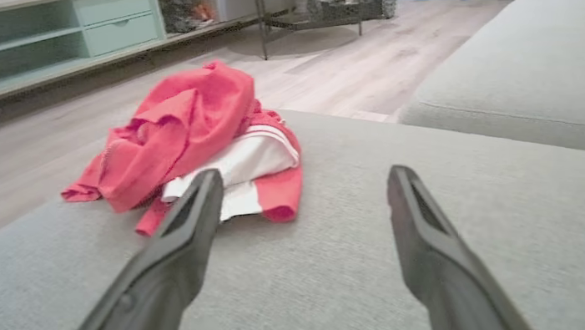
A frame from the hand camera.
The spot at (312, 177) sits 16in from the camera.
The depth of the spot at (122, 97) is 79in.
Measured from the camera, the spot at (25, 232) is 17in away.
The spot at (193, 94) lies at roughly 16in from the camera.
From the lens, the spot at (417, 36) is about 90in away.
The distance from the camera to the spot at (39, 307) is 13in.
The spot at (229, 222) lies at roughly 15in from the camera.
